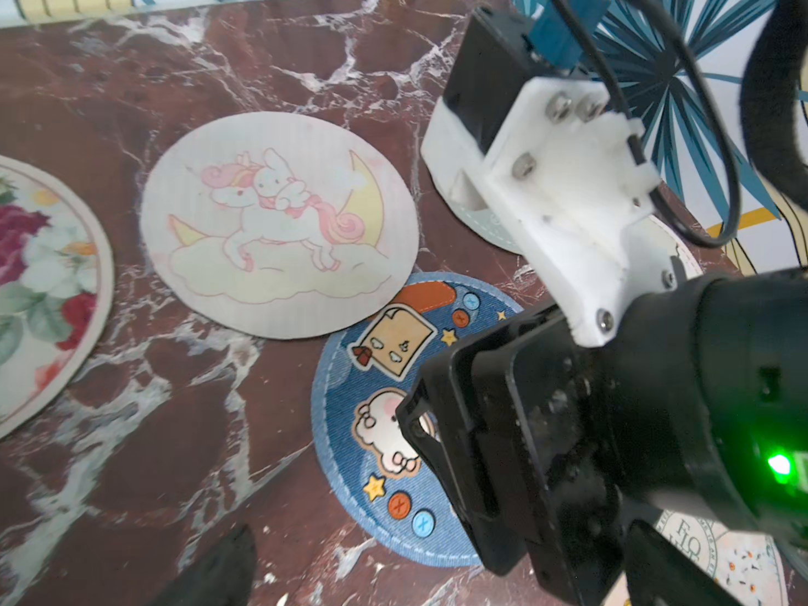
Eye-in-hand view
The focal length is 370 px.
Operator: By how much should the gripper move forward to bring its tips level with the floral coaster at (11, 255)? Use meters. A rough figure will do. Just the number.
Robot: 0.13
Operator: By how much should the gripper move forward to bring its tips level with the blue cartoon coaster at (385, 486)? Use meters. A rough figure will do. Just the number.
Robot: 0.09
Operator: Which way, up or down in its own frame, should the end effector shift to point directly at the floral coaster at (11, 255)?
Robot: up
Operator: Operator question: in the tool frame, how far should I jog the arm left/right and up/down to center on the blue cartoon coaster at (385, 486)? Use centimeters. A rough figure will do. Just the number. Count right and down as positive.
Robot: -3, 9
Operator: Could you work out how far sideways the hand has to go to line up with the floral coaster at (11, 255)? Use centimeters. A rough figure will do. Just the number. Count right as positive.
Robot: -23
